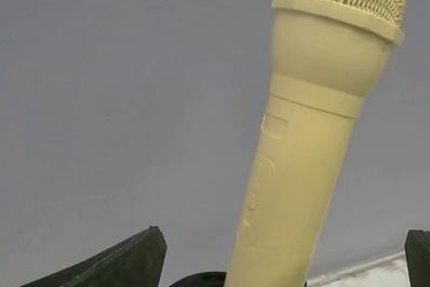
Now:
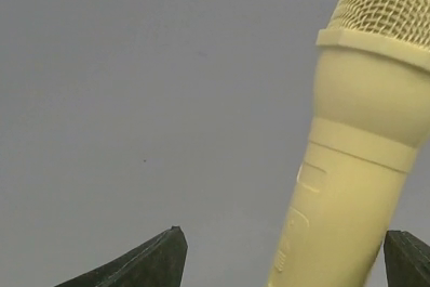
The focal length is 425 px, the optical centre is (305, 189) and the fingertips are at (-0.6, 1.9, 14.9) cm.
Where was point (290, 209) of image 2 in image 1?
[258, 155]
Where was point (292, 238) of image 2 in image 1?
[261, 180]
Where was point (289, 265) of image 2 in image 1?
[259, 204]
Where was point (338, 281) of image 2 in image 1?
[300, 216]
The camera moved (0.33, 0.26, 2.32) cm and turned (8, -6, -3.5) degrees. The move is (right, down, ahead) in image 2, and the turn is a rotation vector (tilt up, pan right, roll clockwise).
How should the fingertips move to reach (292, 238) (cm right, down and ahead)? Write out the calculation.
In image 1: (261, 180)
Lens distortion: small, but the shift is too small to rely on once the turn is undone
Depth by eye ~ 13.2 cm
Right of the camera = (x - centre x) * depth / focal length = (292 - 305) * 13.2 / 425 = -0.4 cm
Down from the camera = (y - centre y) * depth / focal length = (238 - 189) * 13.2 / 425 = 1.5 cm
Offset = (right, down, depth) - fingertips = (-0.4, 1.5, 13.2) - (-0.6, 1.9, 14.9) = (0.2, -0.4, -1.7) cm
Would the fingertips close on that exact spot? maybe
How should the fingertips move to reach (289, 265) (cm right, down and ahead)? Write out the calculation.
In image 1: (259, 204)
Lens distortion: small
Without the rotation = (259, 204) rotated by (-8, 6, 3.5) degrees = (301, 262)
Shift in x = 301 - 289 = 12 px
Pixels from centre = 301 - 305 = -4 px
Depth = (focal length * move right - pixels from centre * move ahead) / shift = (425 * 0.33 - (-4) * 2.32) / 12 = (140.25 - (-9.28)) / 12 = 149.53 / 12 = 12.5 cm
Right of the camera = (x - centre x) * depth / focal length = (289 - 305) * 12.5 / 425 = -0.5 cm
Down from the camera = (y - centre y) * depth / focal length = (265 - 189) * 12.5 / 425 = 2.2 cm
Offset = (right, down, depth) - fingertips = (-0.5, 2.2, 12.5) - (-0.6, 1.9, 14.9) = (0.1, 0.3, -2.4) cm
Would the fingertips close on that exact spot? maybe
